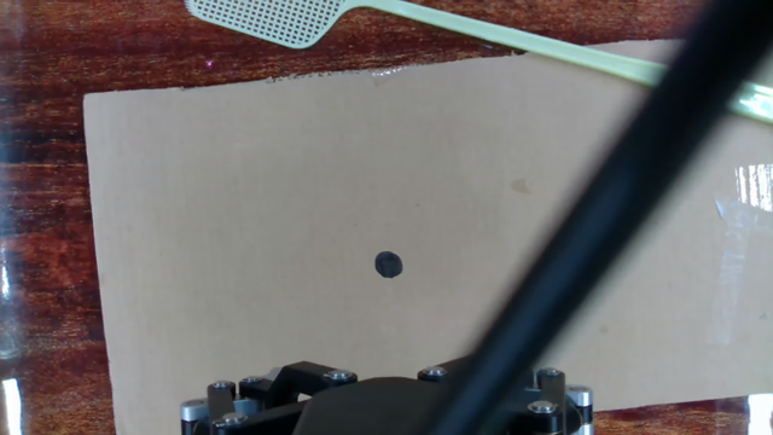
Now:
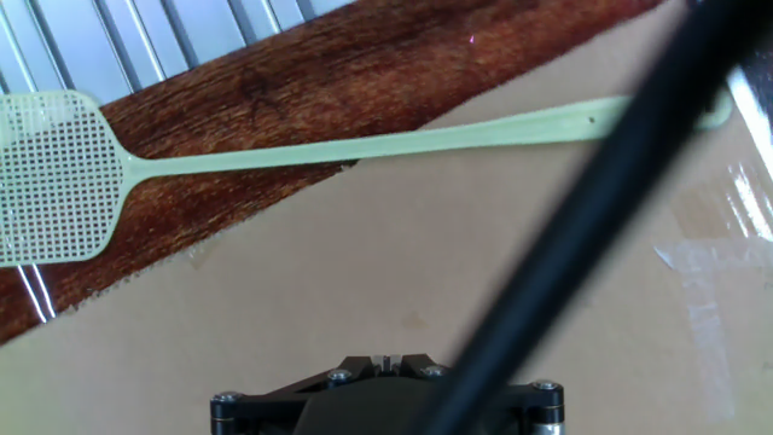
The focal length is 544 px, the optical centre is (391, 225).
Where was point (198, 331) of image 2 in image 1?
[358, 134]
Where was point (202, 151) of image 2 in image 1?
[412, 1]
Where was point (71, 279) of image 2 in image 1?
[276, 59]
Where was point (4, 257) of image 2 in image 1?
[232, 21]
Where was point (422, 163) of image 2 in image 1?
[570, 73]
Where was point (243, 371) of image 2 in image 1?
[380, 176]
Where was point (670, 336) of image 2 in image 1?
[703, 268]
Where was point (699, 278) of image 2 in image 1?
[739, 233]
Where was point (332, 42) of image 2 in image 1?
out of view
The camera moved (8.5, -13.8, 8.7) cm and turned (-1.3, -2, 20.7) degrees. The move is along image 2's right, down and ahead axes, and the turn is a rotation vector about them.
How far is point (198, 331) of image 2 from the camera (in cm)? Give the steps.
In image 1: (358, 134)
Lens distortion: small
Without the rotation = (358, 134) rotated by (1.3, 2, -20.7) degrees = (344, 136)
Disparity in y = 136 − 331 = -195 px
Pixels from centre = 136 − 225 = -89 px
Depth = (focal length × move down − pixels from centre × move ahead) ÷ disparity = (544 × (-13.8) − (-89) × 8.7) ÷ (-195) = (-7507.2 − (-774.3)) ÷ (-195) = -6732.9 ÷ (-195) = 34.5 cm
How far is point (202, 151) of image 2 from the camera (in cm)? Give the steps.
In image 1: (412, 1)
Lens distortion: small
Without the rotation = (412, 1) rotated by (1.3, 2, -20.7) degrees = (347, -9)
Disparity in y = -9 − 151 = -160 px
Pixels from centre = -9 − 225 = -234 px
Depth = (focal length × move down − pixels from centre × move ahead) ÷ disparity = (544 × (-13.8) − (-234) × 8.7) ÷ (-160) = (-7507.2 − (-2035.8)) ÷ (-160) = -5471.4 ÷ (-160) = 34.2 cm
